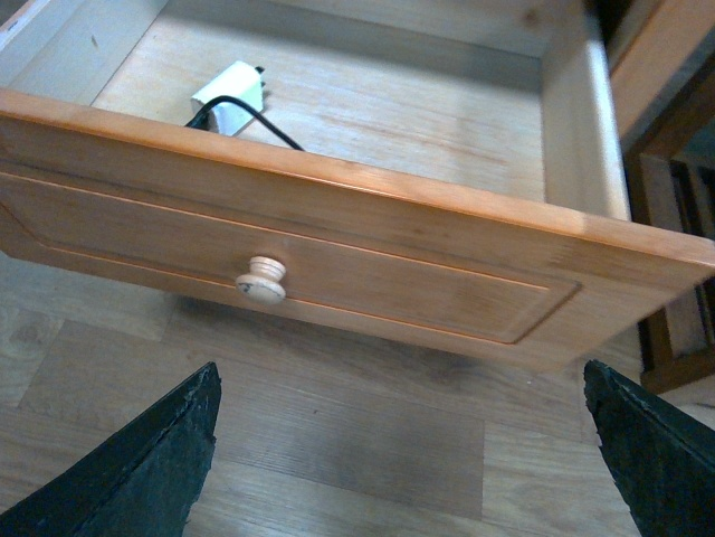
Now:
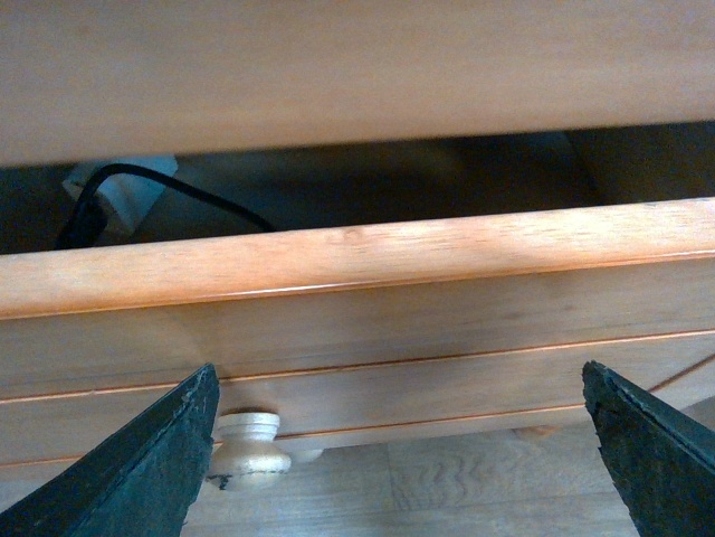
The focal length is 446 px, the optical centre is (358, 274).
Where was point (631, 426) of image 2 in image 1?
on the gripper
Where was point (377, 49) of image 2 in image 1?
out of view
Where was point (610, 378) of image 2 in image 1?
on the gripper
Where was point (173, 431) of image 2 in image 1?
on the gripper
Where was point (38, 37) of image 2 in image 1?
out of view
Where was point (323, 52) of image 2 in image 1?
out of view
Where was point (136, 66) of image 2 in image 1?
out of view
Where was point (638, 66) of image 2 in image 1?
out of view
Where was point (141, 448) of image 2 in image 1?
on the gripper
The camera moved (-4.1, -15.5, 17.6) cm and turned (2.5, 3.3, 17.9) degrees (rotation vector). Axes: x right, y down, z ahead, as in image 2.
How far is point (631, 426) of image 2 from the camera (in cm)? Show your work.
In image 1: it moves with the camera, so can't triangulate
Depth by eye ~ 8.3 cm
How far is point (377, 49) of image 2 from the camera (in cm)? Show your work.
In image 1: out of view, so can't triangulate
Depth by eye ~ 7.5 cm
